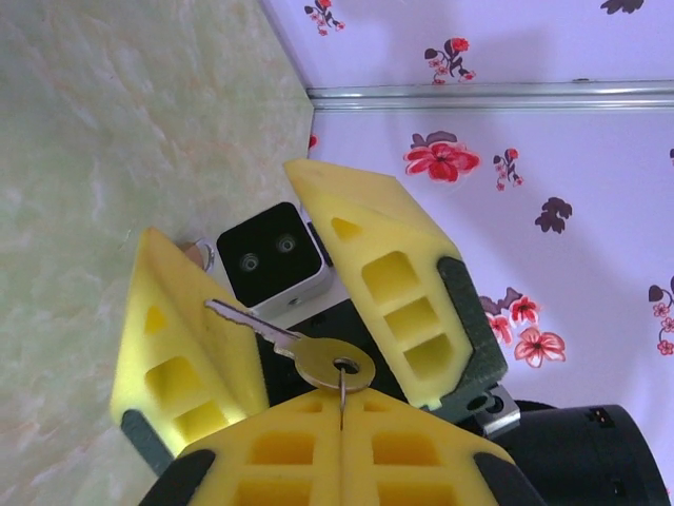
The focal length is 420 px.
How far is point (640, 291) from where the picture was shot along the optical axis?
588 millimetres

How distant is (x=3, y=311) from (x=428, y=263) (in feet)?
0.772

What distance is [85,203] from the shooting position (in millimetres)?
261

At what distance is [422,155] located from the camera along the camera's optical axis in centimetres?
68.4

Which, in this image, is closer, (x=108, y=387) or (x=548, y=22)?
(x=108, y=387)

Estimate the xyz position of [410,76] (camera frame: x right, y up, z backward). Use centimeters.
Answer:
(11.5, 27.7, -64.8)

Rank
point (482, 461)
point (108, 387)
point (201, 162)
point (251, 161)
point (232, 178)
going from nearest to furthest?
point (482, 461) < point (108, 387) < point (201, 162) < point (232, 178) < point (251, 161)

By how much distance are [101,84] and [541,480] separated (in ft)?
1.055

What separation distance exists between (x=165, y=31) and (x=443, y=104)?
47.4cm

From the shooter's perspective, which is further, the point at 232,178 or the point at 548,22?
the point at 548,22

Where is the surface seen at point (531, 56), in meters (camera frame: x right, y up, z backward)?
(0.272, 0.275, -0.575)

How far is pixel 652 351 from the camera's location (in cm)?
57.4

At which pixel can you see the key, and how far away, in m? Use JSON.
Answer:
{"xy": [316, 356], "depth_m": 0.091}

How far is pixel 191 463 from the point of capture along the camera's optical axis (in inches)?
2.39

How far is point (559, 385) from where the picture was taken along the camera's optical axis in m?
0.592

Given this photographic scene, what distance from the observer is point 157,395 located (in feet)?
0.286

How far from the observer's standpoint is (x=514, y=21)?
516 millimetres

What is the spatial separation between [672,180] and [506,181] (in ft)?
0.755
